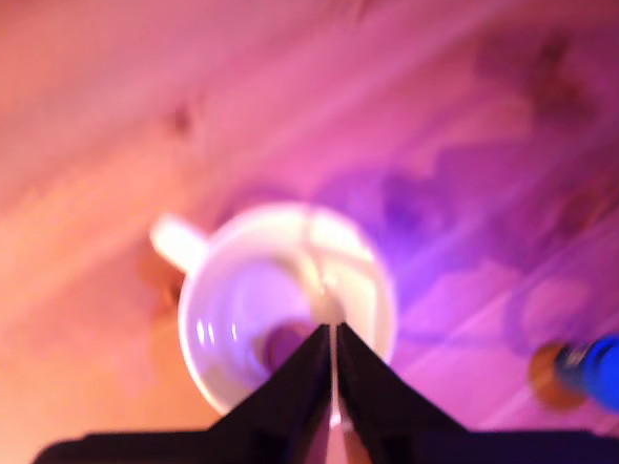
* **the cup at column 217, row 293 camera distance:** 19.9 centimeters
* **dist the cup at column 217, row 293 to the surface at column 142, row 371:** 7.8 centimeters
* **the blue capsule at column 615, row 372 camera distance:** 22.6 centimeters
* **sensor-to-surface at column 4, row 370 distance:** 23.7 centimeters
